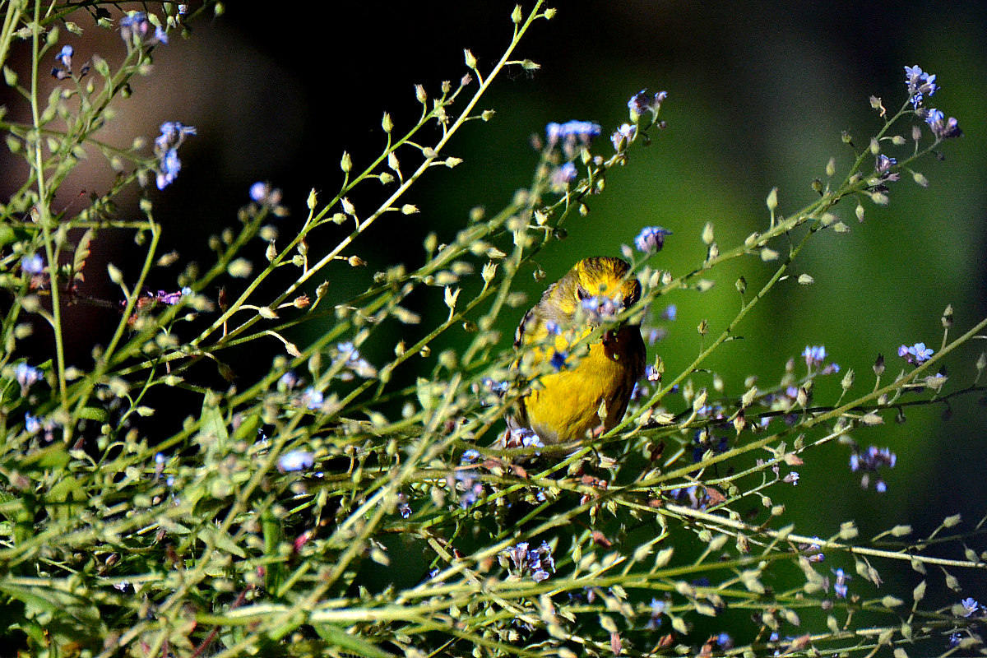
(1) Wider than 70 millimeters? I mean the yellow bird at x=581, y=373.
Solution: No.
